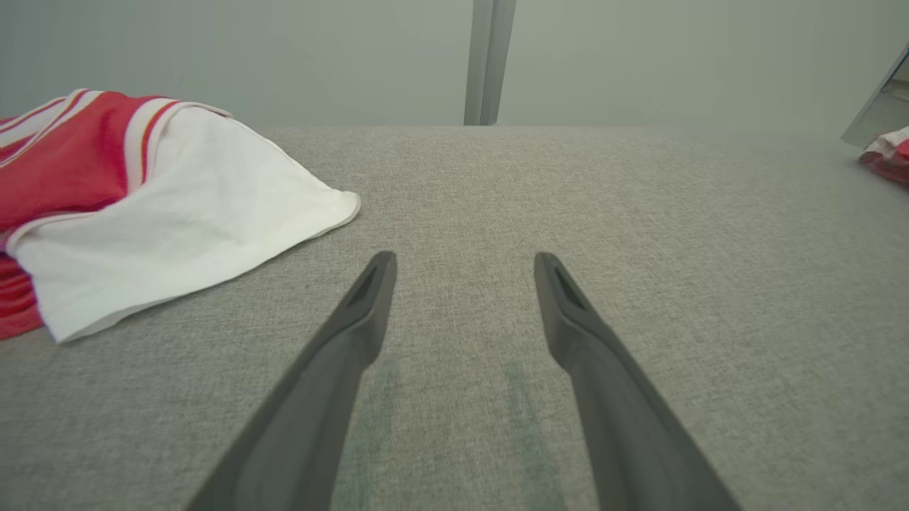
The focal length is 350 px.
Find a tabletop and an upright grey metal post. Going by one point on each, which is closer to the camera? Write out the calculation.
Tabletop: pixel (638, 211), depth ~ 20.9 cm
Upright grey metal post: pixel (487, 63), depth ~ 54.9 cm
Depths: 20.9 < 54.9
Closer: tabletop
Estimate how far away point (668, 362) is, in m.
0.135
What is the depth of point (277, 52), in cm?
46.5
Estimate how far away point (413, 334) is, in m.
0.136
